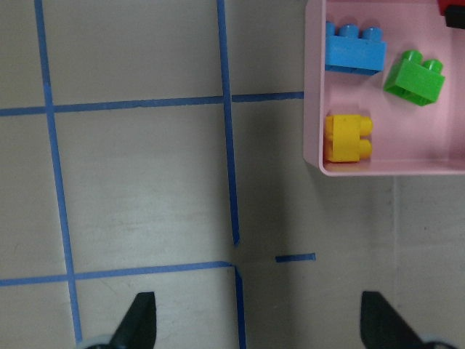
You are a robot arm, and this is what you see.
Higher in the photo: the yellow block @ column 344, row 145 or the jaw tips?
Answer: The yellow block @ column 344, row 145.
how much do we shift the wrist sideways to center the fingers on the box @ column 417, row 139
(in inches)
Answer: 9.9 in to the right.
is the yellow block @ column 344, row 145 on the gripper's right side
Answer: Yes.
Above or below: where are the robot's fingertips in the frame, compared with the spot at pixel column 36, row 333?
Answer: Above.
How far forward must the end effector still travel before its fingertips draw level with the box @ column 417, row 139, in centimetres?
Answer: Around 34.3 cm.
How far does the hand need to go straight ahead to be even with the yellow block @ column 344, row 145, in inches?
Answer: Around 11.8 in.
